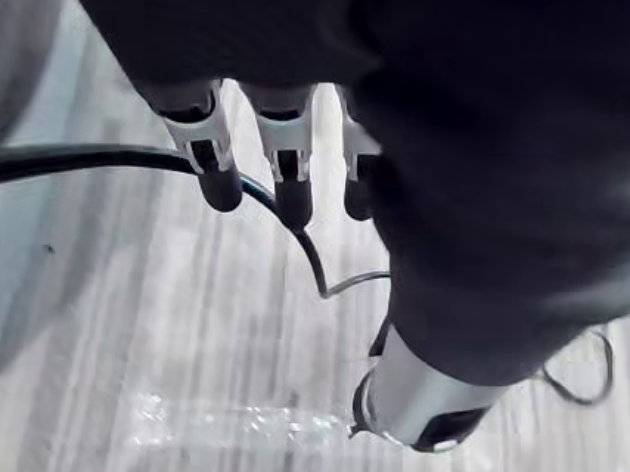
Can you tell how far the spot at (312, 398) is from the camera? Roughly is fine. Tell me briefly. From the lens, the spot at (312, 398) is about 25 inches away.
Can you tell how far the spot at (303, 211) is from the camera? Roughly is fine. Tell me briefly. From the lens, the spot at (303, 211) is about 8 inches away.
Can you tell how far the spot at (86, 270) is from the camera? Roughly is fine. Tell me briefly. From the lens, the spot at (86, 270) is about 25 inches away.
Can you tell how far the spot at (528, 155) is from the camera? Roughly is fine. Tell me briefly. From the lens, the spot at (528, 155) is about 2 inches away.
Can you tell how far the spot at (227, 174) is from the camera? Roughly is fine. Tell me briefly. From the lens, the spot at (227, 174) is about 7 inches away.
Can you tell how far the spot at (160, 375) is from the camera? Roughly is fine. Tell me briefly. From the lens, the spot at (160, 375) is about 24 inches away.
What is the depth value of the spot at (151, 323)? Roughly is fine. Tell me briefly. Relative to the camera, the spot at (151, 323) sits at a depth of 25 inches.
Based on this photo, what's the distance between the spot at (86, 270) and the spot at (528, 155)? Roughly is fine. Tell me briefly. Measured point to point, the spot at (86, 270) and the spot at (528, 155) are 26 inches apart.
